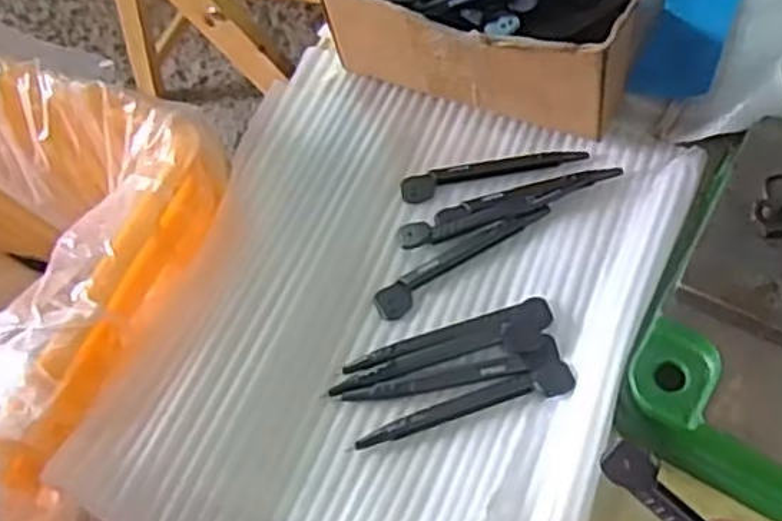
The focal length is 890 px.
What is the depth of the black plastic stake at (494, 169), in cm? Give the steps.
Edge pixels: (403, 201), (587, 152)
Real size: about 10.1 cm
Size in pixels = sqrt((587 - 403)^2 + (201 - 152)^2) = 190 px
Depth = focal length * real size / size in pixels = 890 * 10.1 / 190 = 47.3 cm
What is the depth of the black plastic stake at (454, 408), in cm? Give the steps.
Edge pixels: (354, 445), (572, 371)
Real size: about 10.2 cm
Size in pixels = sqrt((572 - 354)^2 + (445 - 371)^2) = 230 px
Depth = focal length * real size / size in pixels = 890 * 10.2 / 230 = 39.5 cm
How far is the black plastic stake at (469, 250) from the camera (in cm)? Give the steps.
Edge pixels: (381, 318), (541, 205)
Real size: about 9.7 cm
Size in pixels = sqrt((541 - 381)^2 + (318 - 205)^2) = 196 px
Depth = focal length * real size / size in pixels = 890 * 9.7 / 196 = 44.0 cm
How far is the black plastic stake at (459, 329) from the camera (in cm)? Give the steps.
Edge pixels: (342, 366), (553, 315)
Real size: about 10.1 cm
Size in pixels = sqrt((553 - 342)^2 + (366 - 315)^2) = 217 px
Depth = focal length * real size / size in pixels = 890 * 10.1 / 217 = 41.4 cm
